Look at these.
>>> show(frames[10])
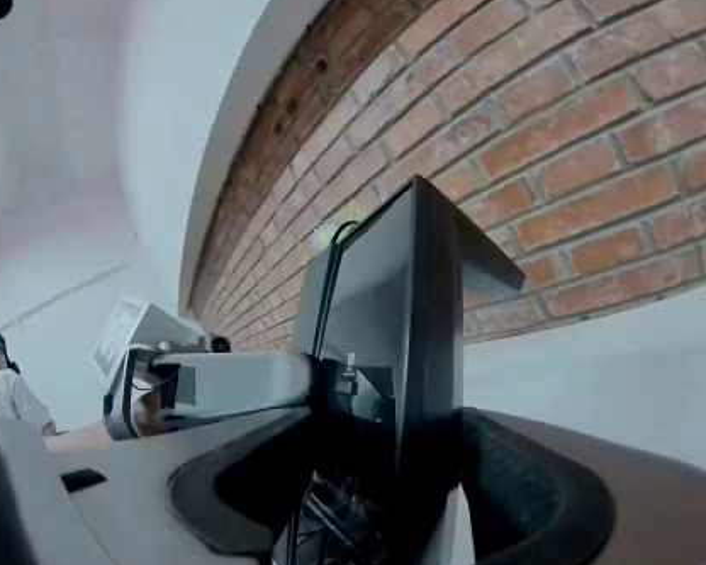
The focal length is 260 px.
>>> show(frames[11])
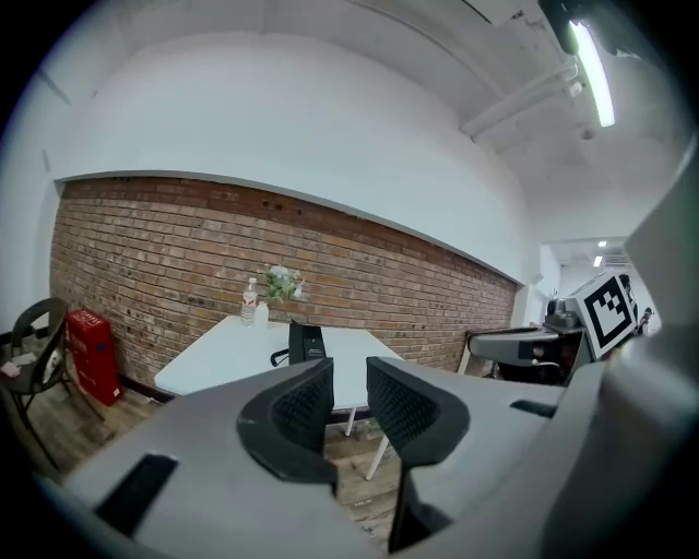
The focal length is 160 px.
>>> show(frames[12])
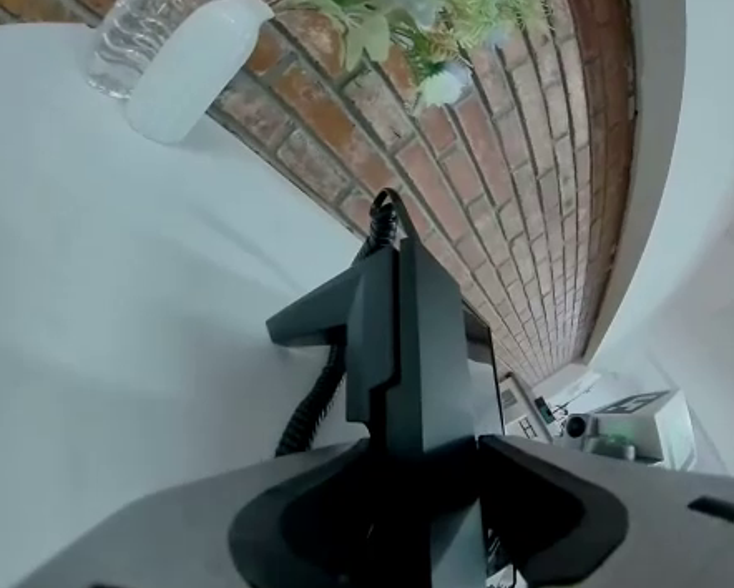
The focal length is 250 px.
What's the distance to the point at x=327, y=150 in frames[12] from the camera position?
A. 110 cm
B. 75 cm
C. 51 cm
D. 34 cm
D
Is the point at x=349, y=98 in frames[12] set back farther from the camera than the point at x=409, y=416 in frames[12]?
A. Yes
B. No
A
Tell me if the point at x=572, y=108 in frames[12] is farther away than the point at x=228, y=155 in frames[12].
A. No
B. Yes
B
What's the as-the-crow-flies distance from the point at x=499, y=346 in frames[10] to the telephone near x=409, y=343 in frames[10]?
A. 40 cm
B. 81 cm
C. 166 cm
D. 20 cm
A
